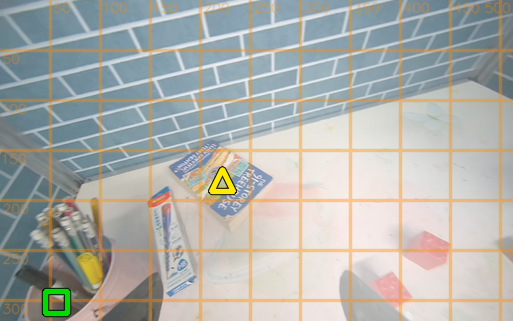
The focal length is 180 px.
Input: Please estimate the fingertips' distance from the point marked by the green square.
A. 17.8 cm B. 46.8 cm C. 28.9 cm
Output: C
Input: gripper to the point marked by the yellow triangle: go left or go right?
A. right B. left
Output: B
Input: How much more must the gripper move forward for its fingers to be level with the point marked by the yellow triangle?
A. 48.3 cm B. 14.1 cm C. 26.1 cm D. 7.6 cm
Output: C
